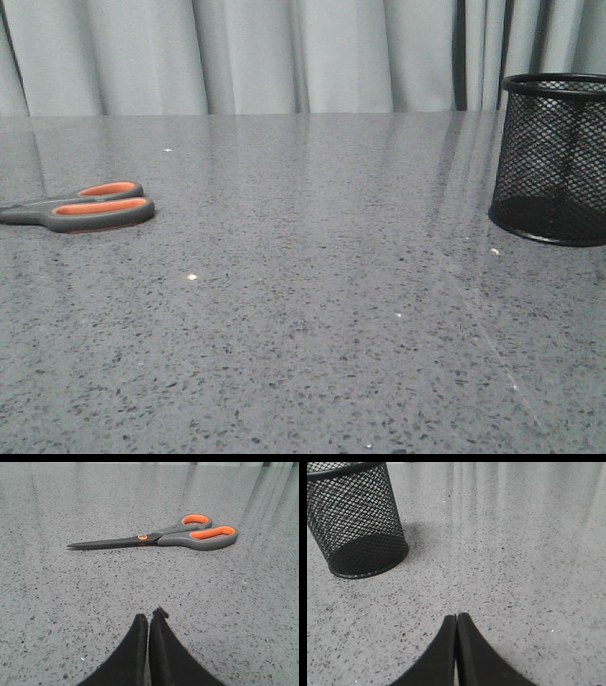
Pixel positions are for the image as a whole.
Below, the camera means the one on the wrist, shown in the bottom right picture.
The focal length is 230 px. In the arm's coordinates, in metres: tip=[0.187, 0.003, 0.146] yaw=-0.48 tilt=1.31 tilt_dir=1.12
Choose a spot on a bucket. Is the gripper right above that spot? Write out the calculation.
Bucket: at (354, 518)
Spot straight below the gripper: (466, 669)
Offset right in the image ≈ -0.082 m
Offset up in the image ≈ 0.104 m
Image right, in the arm's axes = (cos(yaw), sin(yaw)) = (cos(-0.48), sin(-0.48)) = (0.887, -0.462)
Image up, in the arm's axes = (-sin(yaw), cos(yaw)) = (0.462, 0.887)
Move = offset right × image right + offset up × image up = -0.082 × (0.887, -0.462) + 0.104 × (0.462, 0.887) = (-0.025, 0.130) m
Target = tip + move = (0.187, 0.003) + (-0.025, 0.130) = (0.162, 0.133) m
Distance to move = √((-0.025)² + 0.130²) = 0.132 m
Lined up (within 0.02 m)? 0.132 ≥ 0.02, so no
